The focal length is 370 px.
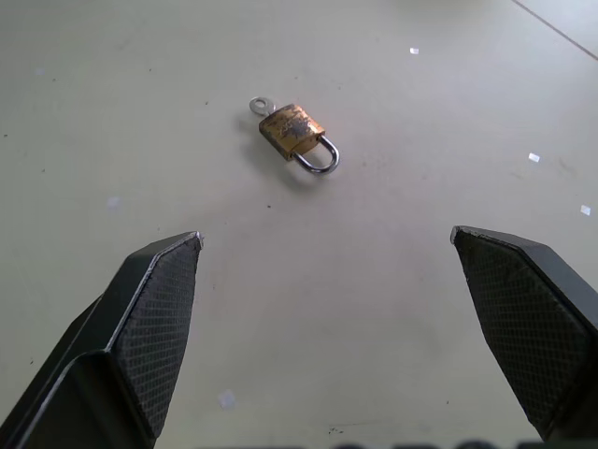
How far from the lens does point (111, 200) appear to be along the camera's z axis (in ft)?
0.527

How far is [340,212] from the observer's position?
17.3cm

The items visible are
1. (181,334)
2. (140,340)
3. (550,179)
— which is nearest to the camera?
(140,340)

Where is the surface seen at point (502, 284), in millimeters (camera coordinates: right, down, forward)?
(45, 13, 80)

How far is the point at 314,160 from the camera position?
0.186 m

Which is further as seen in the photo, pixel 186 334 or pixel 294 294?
pixel 294 294

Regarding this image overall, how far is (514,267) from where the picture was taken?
0.074 m

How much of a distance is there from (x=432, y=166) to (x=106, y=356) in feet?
0.570

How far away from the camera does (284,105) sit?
0.651 ft

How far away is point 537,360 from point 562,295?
0.014 m

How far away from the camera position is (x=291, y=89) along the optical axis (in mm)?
204

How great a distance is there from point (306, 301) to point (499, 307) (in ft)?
0.251

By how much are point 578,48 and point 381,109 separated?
0.160 meters

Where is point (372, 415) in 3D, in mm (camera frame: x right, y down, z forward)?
(25, 63, 119)

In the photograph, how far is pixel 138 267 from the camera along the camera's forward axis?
0.236 feet

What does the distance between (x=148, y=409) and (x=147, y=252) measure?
0.030 meters

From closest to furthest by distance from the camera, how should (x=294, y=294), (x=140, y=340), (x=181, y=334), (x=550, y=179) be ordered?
1. (x=140, y=340)
2. (x=181, y=334)
3. (x=294, y=294)
4. (x=550, y=179)

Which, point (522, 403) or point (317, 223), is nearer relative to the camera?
point (522, 403)

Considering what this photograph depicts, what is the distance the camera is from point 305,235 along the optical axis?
16.5 centimetres

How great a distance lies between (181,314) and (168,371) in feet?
0.044

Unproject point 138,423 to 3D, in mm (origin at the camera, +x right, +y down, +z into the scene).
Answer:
(-28, 35, 64)

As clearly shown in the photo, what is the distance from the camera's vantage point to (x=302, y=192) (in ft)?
0.579

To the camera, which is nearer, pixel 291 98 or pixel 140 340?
pixel 140 340
